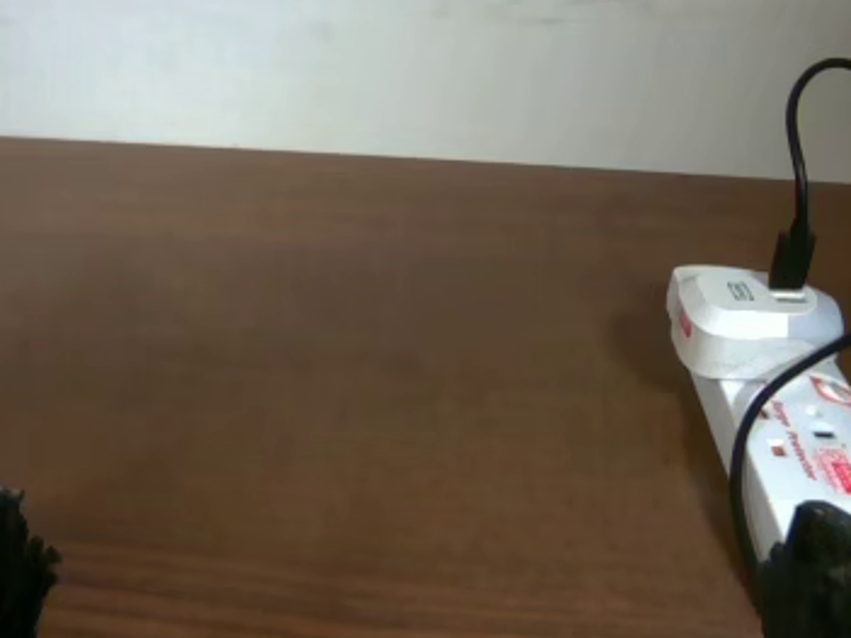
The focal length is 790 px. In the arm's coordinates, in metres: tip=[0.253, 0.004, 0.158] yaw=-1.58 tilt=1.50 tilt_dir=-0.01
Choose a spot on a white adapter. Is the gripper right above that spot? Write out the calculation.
White adapter: pixel (747, 328)
Spot straight below the gripper: below the picture
Offset right in the picture ≈ 0.149 m
Offset up in the picture ≈ 0.218 m
Picture right, in the arm's axes = (cos(yaw), sin(yaw)) = (cos(-1.58), sin(-1.58)) = (-0.009, -1.000)
Picture up, in the arm's axes = (-sin(yaw), cos(yaw)) = (1.000, -0.009)
Move = offset right × picture right + offset up × picture up = 0.149 × (-0.009, -1.000) + 0.218 × (1.000, -0.009) = (0.217, -0.151) m
Goal = tip + move = (0.253, 0.004) + (0.217, -0.151) = (0.470, -0.147) m
Distance to move = √(0.217² + (-0.151)²) = 0.264 m
Lined up (within 0.02 m)? 0.264 ≥ 0.02, so no
